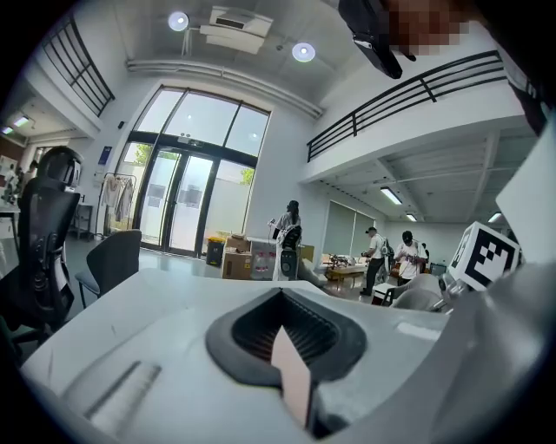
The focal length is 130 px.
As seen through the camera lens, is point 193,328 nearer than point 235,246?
Yes

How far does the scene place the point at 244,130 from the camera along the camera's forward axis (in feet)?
9.807

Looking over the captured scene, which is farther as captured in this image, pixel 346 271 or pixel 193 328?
pixel 346 271

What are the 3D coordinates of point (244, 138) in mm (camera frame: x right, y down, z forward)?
(-907, -2240, 3003)

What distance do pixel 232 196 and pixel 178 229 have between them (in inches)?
56.54

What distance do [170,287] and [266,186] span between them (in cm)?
291.9

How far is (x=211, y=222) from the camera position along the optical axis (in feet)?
9.084

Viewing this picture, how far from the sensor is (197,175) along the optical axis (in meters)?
2.629

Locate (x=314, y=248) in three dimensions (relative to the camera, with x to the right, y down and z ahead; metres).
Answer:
(0.961, 0.676, 3.567)

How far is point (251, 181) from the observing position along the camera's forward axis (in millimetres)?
3097

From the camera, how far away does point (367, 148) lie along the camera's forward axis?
1665 millimetres

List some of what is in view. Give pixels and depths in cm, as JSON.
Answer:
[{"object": "table", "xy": [346, 271], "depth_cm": 347.6}]

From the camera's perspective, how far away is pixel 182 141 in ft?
7.726

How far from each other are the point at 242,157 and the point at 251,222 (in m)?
1.641

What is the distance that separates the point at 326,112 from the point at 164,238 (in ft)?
17.355

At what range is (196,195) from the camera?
8.650ft

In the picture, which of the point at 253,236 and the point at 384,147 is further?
the point at 253,236

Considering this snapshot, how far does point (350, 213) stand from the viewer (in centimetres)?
433.5
